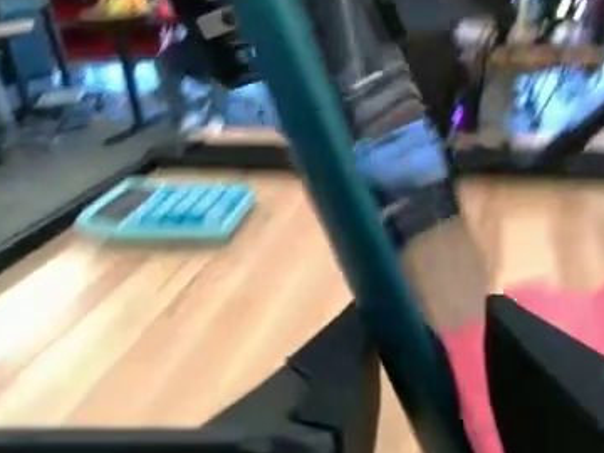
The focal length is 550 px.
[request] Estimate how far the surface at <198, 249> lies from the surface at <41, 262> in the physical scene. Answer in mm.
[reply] That's roughly 151 millimetres.
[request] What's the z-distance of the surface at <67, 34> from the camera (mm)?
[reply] Roughly 4079 millimetres.
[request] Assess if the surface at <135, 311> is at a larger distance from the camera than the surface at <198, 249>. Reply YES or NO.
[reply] NO
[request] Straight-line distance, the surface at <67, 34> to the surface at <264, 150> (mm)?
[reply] Straight line: 3866 millimetres.
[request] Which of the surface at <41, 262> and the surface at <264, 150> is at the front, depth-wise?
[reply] The surface at <41, 262> is closer.
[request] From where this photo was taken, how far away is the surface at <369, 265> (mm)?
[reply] I'd estimate 81 millimetres.
